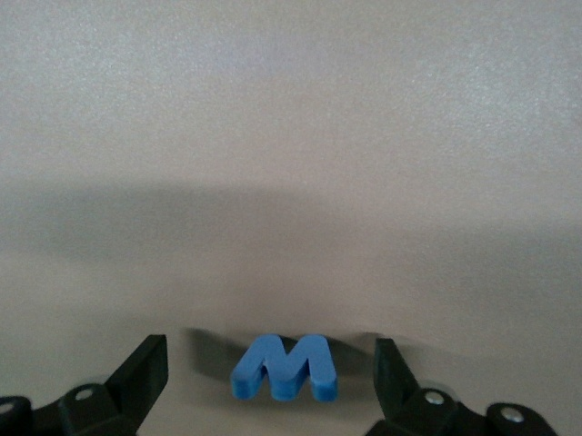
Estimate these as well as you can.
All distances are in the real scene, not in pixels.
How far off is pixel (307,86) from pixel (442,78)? 0.048 m
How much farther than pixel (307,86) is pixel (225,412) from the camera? 0.030 m
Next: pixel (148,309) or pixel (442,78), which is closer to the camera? pixel (442,78)
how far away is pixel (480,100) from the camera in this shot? 0.125 m
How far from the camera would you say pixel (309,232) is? 0.141 m
